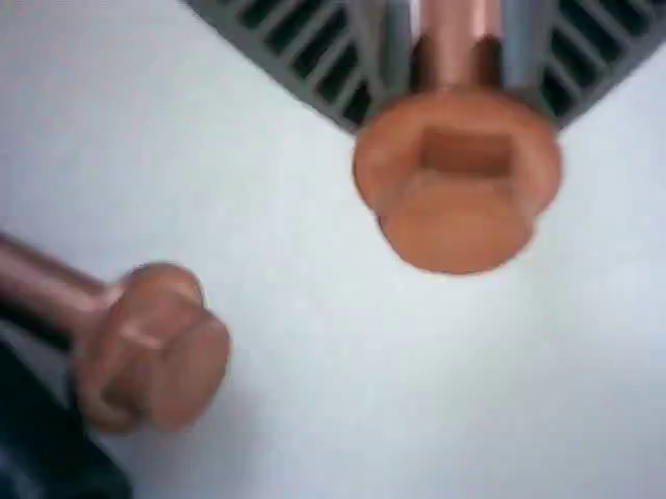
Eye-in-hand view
Question: Depth check: is the spot at pixel x=261, y=225 in front of the spot at pixel x=267, y=426 from the camera's point of view? Reply YES or NO.
Answer: YES

